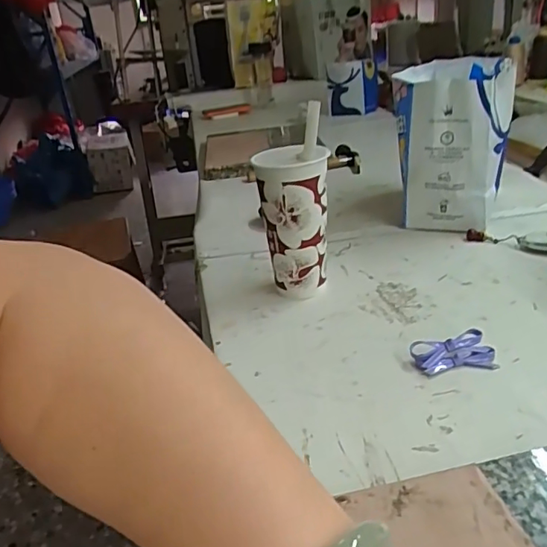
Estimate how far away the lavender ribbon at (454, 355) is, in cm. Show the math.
Opposite edges: (411, 357), (494, 348)
Physical size ≈ 7.9 cm
Apparent size = √((494 − 411)² + (357 − 348)²) = 83 px
Focal length ≈ 550 px
Depth = focal length × physical size ÷ apparent size = 550 × 7.9 ÷ 83 = 52.3 cm
